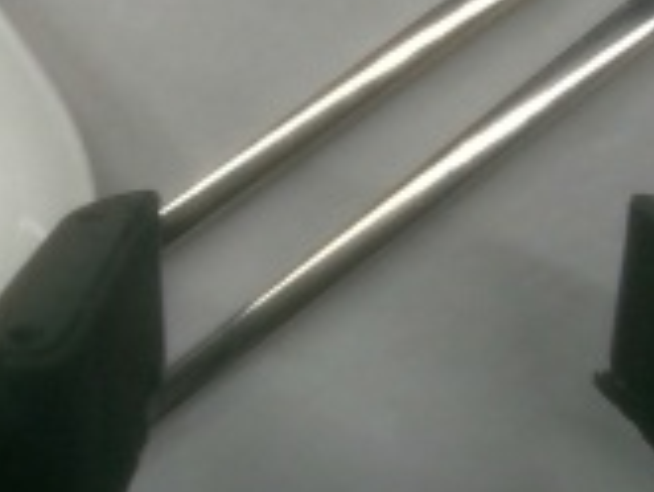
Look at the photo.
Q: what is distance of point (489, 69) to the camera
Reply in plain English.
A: That's 5.2 inches.
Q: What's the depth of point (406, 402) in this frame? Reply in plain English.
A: It's roughly 5.0 inches from the lens.
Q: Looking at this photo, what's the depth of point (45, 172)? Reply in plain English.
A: I'd estimate 5.1 inches.
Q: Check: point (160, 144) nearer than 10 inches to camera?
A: Yes
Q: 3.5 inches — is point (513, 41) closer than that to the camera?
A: No
